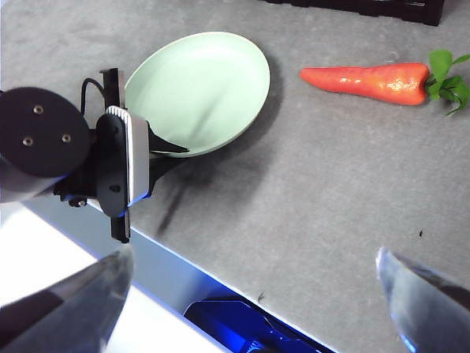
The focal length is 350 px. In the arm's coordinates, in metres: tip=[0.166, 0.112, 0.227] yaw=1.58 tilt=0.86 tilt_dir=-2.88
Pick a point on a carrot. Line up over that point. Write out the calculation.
Carrot: at (367, 79)
Where the gripper would land: (320, 319)
Offset right in the image: about 0.067 m
Offset up in the image: about 0.229 m
Image right, in the arm's axes = (cos(yaw), sin(yaw)) = (cos(1.58), sin(1.58)) = (-0.009, 1.000)
Image up, in the arm's axes = (-sin(yaw), cos(yaw)) = (-1.000, -0.009)
Move = offset right * image right + offset up * image up = 0.067 * (-0.009, 1.000) + 0.229 * (-1.000, -0.009) = (-0.230, 0.065) m
Goal = tip + move = (0.166, 0.112) + (-0.230, 0.065) = (-0.064, 0.177) m
Distance to move = sqrt((-0.230)^2 + 0.065^2) = 0.239 m
Lined up before moving (within 0.02 m)? 0.239 >= 0.02, so no
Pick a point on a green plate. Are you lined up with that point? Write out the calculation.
Green plate: at (201, 83)
Where the gripper would land: (320, 319)
Offset right in the image: about -0.137 m
Offset up in the image: about 0.296 m
Image right, in the arm's axes = (cos(yaw), sin(yaw)) = (cos(1.58), sin(1.58)) = (-0.009, 1.000)
Image up, in the arm's axes = (-sin(yaw), cos(yaw)) = (-1.000, -0.009)
Move = offset right * image right + offset up * image up = -0.137 * (-0.009, 1.000) + 0.296 * (-1.000, -0.009) = (-0.295, -0.140) m
Goal = tip + move = (0.166, 0.112) + (-0.295, -0.140) = (-0.129, -0.028) m
Distance to move = sqrt((-0.295)^2 + (-0.140)^2) = 0.327 m
Lined up (within 0.02 m)? 0.327 >= 0.02, so no
